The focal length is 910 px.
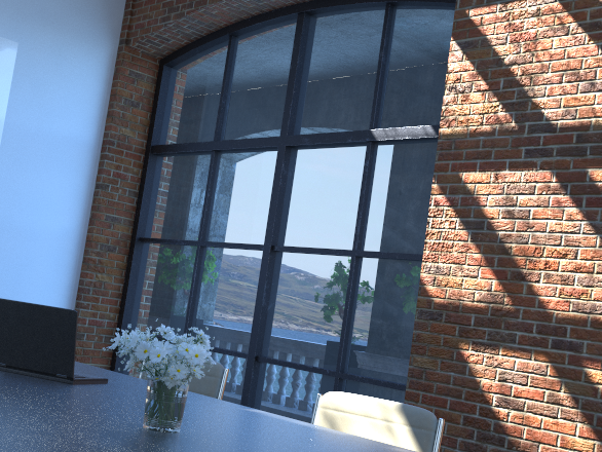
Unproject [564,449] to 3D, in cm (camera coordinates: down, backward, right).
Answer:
(108, -449, 127)

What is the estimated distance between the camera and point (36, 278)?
7606 millimetres

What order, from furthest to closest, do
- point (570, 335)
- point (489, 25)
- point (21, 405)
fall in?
1. point (489, 25)
2. point (570, 335)
3. point (21, 405)

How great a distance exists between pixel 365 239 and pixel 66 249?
2905mm

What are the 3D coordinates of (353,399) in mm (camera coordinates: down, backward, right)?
(678, -3581, 206)

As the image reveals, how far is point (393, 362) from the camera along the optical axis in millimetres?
5921

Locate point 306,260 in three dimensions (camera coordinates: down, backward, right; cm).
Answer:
(25, -664, 4)

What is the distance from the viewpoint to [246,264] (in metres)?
7.11

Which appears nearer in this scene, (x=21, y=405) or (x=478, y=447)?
(x=21, y=405)

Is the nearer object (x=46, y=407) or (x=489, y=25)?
(x=46, y=407)

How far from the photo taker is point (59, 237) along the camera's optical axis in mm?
7747

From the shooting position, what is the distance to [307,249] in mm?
6596

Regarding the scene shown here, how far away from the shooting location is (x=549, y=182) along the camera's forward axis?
4.80 metres

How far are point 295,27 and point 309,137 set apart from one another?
3.33 feet

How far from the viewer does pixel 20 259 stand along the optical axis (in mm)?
7496

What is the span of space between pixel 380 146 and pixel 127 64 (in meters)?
2.87

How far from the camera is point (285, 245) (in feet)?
22.4

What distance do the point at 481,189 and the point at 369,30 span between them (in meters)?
2.00

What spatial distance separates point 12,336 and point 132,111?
4851mm

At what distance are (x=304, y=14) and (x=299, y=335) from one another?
2463 mm

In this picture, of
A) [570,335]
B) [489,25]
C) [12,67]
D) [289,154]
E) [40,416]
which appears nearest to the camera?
[40,416]

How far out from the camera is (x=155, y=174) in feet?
26.9

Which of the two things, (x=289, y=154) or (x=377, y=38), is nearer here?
(x=377, y=38)
